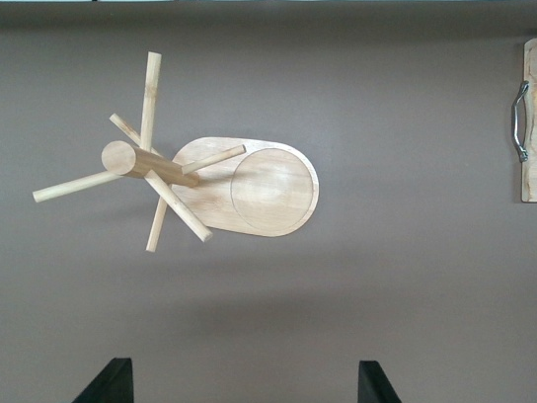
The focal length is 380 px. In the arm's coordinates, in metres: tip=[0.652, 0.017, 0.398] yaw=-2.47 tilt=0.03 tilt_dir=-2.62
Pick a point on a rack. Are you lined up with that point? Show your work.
Rack: pixel (268, 185)
Spot straight below the gripper: (257, 239)
Gap right in the image ≈ 0.019 m
Gap up in the image ≈ 0.080 m
Image right, in the arm's axes = (cos(yaw), sin(yaw)) = (cos(-2.47), sin(-2.47)) = (-0.783, -0.622)
Image up, in the arm's axes = (-sin(yaw), cos(yaw)) = (0.622, -0.783)
Move = gap right × image right + gap up × image up = 0.019 × (-0.783, -0.622) + 0.080 × (0.622, -0.783) = (0.035, -0.074) m
New position = tip + move = (0.652, 0.017) + (0.035, -0.074) = (0.687, -0.057) m
Distance to move = √(0.035² + (-0.074)²) = 0.082 m
Lined up (within 0.02 m)? 0.082 ≥ 0.02, so no
